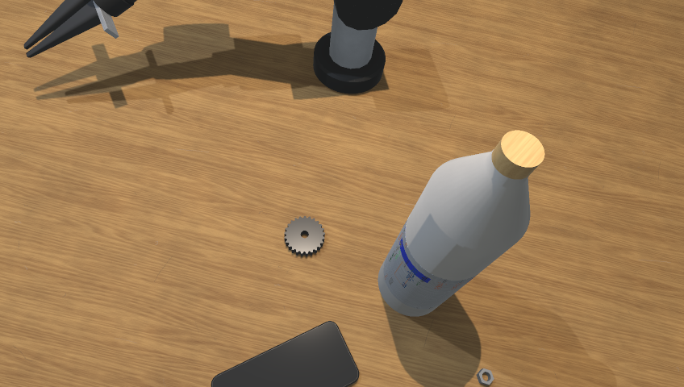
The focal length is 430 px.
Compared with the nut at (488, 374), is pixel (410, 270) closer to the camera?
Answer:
Yep.
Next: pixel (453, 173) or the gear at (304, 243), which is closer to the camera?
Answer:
pixel (453, 173)
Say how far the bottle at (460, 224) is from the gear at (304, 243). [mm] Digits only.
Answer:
272
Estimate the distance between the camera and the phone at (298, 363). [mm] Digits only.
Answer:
493
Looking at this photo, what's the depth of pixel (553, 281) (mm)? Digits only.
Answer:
582
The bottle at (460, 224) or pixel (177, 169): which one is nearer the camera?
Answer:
bottle at (460, 224)
